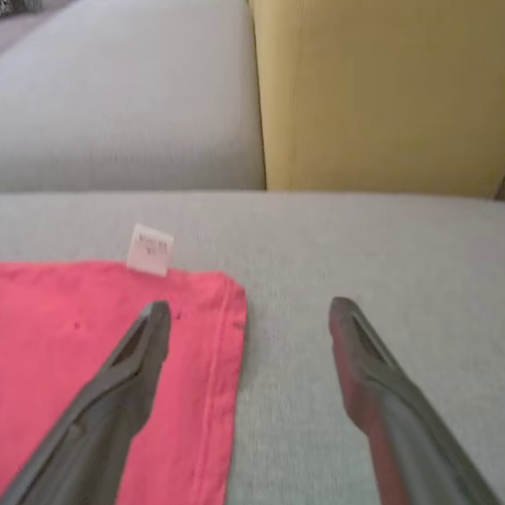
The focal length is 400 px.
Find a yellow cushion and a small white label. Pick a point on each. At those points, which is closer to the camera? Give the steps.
Yellow cushion: pixel (410, 42), depth ≈ 39.0 cm
Small white label: pixel (151, 242), depth ≈ 25.0 cm
Compare the depths: 25.0 < 39.0
Closer: small white label
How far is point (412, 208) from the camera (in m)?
0.390
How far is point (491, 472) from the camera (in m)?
0.203
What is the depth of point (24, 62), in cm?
74.2
